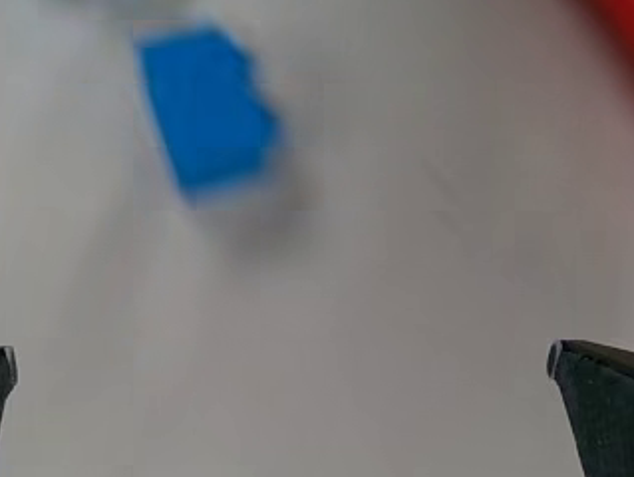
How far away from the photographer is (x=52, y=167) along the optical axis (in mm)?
190

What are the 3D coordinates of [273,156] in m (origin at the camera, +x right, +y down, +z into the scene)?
(-0.011, -0.020, 0.191)

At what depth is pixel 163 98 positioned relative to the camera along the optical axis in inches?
6.78

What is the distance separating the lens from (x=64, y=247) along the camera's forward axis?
17.9cm

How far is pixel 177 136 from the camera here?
168 millimetres

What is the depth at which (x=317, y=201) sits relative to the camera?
0.607 ft

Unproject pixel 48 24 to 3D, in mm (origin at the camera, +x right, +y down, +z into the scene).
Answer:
(-72, -57, 210)

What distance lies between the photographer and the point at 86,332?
169mm

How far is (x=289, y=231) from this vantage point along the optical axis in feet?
0.596

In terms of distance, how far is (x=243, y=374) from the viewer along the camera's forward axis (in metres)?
0.165

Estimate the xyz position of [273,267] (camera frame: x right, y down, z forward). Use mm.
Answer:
(-10, 7, 177)

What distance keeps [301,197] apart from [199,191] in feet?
0.079

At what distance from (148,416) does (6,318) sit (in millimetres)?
41

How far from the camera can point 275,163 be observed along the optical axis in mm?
190
